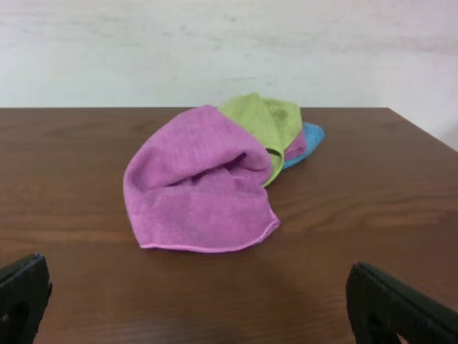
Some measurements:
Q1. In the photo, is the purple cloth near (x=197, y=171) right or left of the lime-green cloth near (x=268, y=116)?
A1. left

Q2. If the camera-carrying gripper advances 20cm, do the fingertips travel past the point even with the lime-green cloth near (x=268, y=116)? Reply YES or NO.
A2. NO

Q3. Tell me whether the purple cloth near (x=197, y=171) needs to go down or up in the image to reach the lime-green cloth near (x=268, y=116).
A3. up

